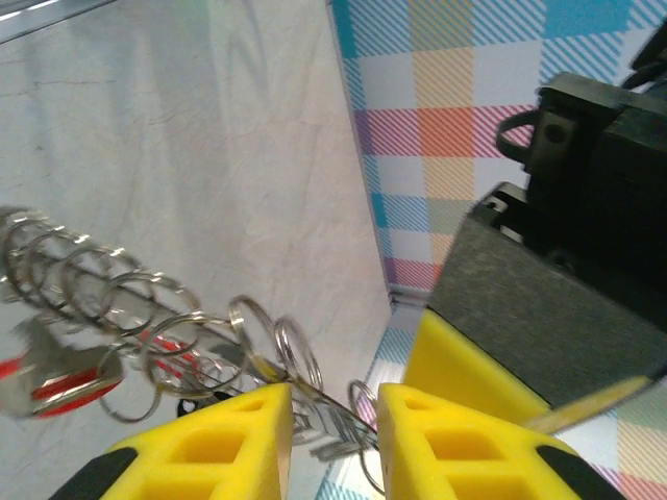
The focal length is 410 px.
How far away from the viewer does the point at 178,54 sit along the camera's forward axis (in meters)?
0.330

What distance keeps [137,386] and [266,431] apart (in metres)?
0.311

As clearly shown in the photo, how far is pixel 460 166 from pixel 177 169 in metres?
0.501

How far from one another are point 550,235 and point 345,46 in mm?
608

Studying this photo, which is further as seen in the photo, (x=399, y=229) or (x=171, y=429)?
(x=399, y=229)

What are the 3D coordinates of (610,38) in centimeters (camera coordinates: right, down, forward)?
(34.0, -25.8, 49.0)

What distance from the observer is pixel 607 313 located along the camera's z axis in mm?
94

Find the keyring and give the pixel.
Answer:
(125, 302)

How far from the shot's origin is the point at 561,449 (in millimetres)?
62

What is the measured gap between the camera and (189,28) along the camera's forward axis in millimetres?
335

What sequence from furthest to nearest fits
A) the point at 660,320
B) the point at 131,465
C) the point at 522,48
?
the point at 522,48
the point at 660,320
the point at 131,465

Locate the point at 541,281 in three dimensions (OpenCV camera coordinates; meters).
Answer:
(0.053, 0.008, 0.102)

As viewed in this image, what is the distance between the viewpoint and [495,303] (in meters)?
0.101

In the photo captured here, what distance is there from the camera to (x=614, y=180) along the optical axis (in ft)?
0.327

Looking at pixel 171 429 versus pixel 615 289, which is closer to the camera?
pixel 171 429

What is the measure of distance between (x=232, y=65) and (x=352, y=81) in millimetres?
331

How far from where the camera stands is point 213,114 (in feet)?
1.214

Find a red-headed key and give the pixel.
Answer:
(52, 388)

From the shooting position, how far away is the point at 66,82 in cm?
25.7
